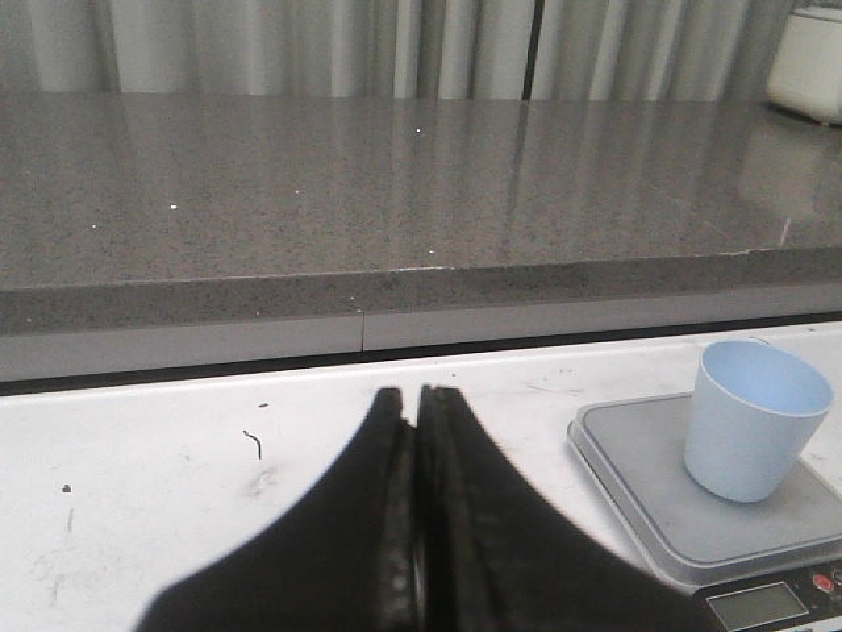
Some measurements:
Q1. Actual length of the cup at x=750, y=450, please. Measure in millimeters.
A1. 101 mm

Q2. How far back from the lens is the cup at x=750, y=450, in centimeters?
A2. 38.5 cm

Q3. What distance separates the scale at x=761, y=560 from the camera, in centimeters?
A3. 38.4 cm

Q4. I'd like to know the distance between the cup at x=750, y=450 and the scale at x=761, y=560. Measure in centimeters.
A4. 6.4 cm

